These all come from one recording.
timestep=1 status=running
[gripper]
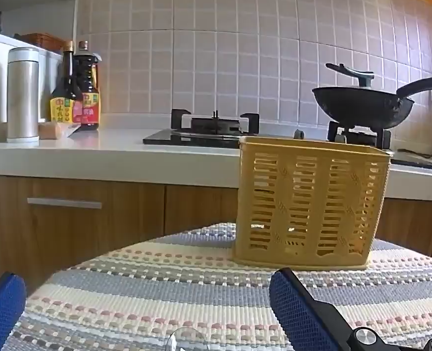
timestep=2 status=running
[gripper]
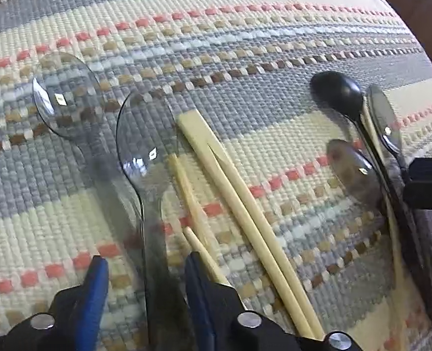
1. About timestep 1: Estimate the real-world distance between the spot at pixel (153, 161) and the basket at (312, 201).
24.5 centimetres.
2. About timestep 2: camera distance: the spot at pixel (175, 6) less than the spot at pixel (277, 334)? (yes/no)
No.
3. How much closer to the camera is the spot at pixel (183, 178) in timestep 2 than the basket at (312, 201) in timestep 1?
18.6 centimetres.
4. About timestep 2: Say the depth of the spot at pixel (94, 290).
8.4 centimetres.
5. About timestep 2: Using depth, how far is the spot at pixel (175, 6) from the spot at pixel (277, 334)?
20.3 centimetres.
